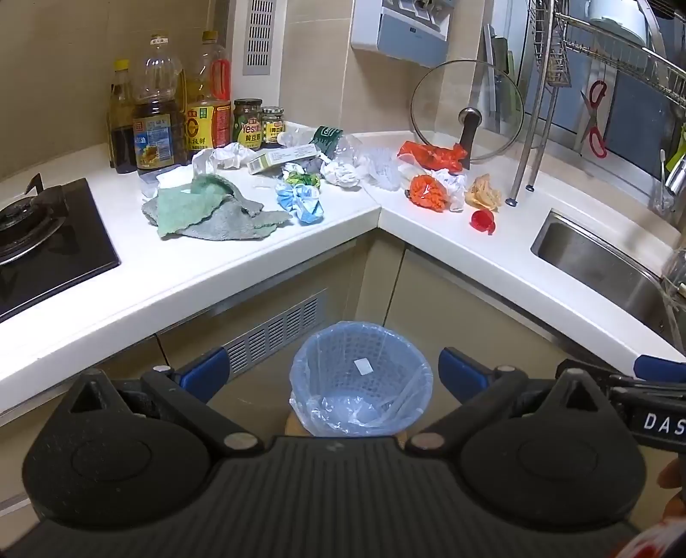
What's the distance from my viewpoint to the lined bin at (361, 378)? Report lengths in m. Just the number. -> 0.668
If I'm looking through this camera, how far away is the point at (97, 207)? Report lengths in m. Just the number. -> 0.423
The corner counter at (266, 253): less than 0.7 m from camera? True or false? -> True.
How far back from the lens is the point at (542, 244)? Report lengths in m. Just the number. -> 0.526
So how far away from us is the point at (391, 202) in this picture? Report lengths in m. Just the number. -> 0.519
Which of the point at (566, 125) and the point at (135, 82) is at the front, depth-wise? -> point at (135, 82)
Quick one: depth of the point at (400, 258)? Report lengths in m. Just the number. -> 0.539
